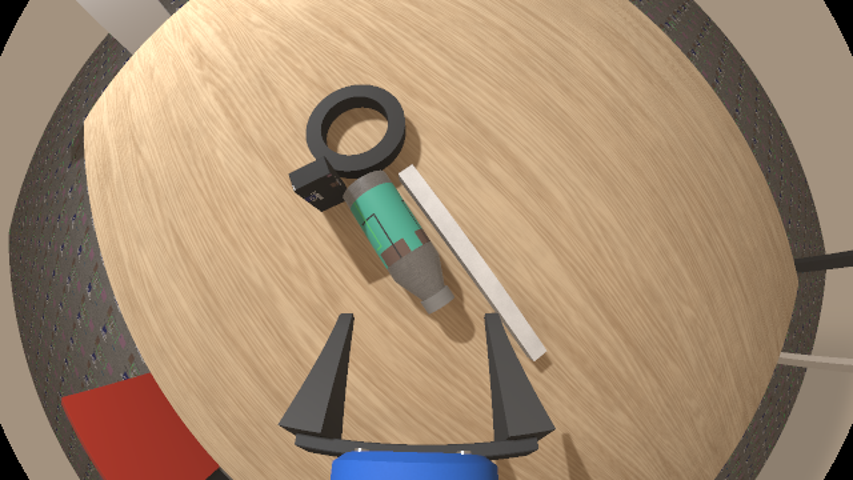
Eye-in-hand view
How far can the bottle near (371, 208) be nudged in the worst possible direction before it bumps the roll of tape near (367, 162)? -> 0.014 meters
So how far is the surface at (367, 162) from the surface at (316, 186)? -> 0.070 meters
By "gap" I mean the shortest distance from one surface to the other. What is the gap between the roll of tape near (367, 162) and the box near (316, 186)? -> 0.007 meters
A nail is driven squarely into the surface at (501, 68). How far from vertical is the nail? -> 0 deg
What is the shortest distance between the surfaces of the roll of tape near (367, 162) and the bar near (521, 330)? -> 0.021 meters
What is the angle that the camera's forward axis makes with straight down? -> 8 deg
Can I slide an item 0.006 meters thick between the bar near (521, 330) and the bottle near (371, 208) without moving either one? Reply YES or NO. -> YES
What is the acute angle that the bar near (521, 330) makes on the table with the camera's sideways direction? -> 54 deg
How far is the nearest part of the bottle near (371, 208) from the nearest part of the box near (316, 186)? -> 0.005 meters
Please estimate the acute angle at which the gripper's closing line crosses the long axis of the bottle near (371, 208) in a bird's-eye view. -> 57 deg
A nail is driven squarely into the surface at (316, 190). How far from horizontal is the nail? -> 0 deg
